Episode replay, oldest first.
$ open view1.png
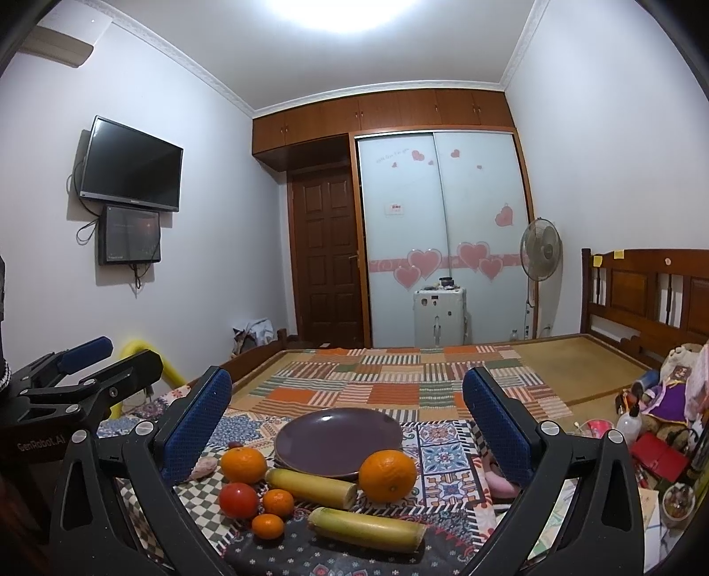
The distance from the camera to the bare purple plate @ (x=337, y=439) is 0.39 metres.
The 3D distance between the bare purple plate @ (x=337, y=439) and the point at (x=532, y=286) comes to 1.99 metres.
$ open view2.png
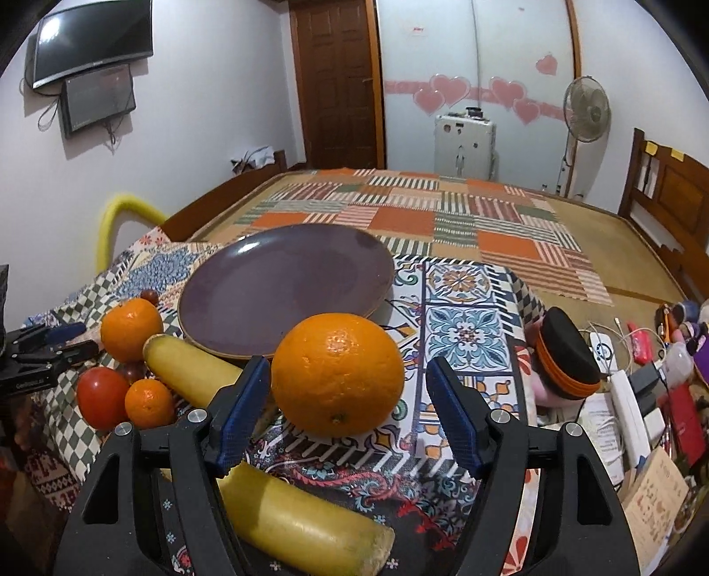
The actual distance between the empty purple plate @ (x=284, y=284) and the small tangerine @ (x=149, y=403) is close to 0.16 metres.
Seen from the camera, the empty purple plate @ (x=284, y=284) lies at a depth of 0.25 metres.
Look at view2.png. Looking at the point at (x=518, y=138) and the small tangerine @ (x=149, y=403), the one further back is the point at (x=518, y=138).
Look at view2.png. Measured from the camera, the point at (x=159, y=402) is 0.13 metres away.
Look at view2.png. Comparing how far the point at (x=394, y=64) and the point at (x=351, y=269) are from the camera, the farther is the point at (x=394, y=64).
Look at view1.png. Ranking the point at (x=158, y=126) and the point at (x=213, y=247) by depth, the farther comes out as the point at (x=213, y=247).
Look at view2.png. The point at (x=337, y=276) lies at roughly 0.25 metres from the camera.
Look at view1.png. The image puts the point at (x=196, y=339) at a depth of 1.64 metres.
